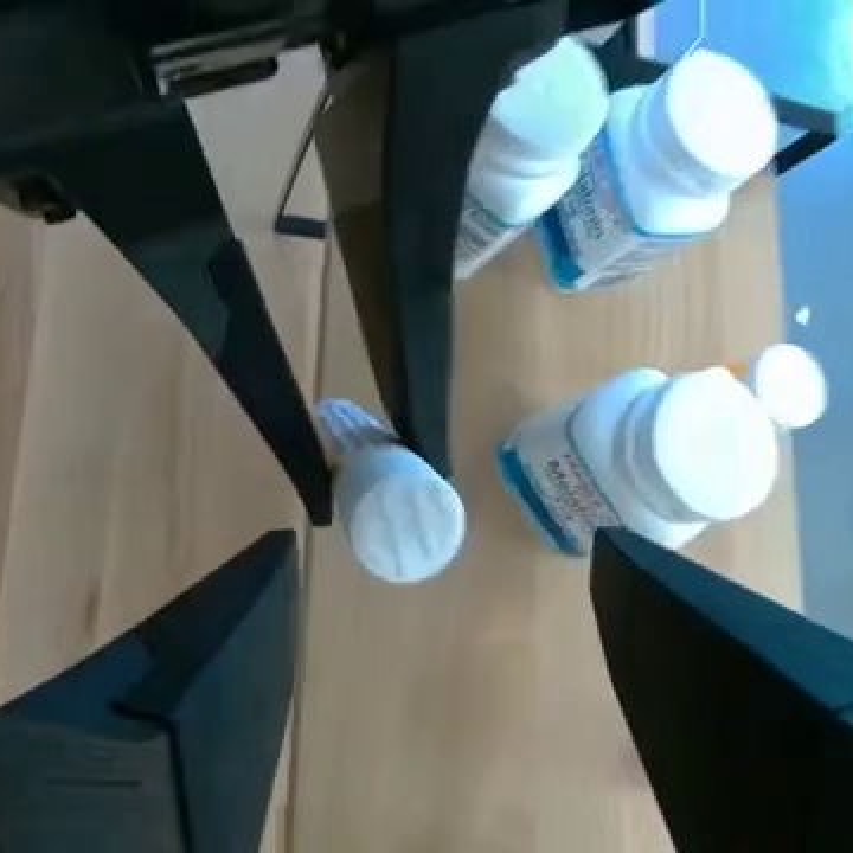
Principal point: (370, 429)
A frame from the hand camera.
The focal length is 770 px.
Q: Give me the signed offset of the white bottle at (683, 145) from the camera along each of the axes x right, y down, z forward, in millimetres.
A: [86, -82, 221]
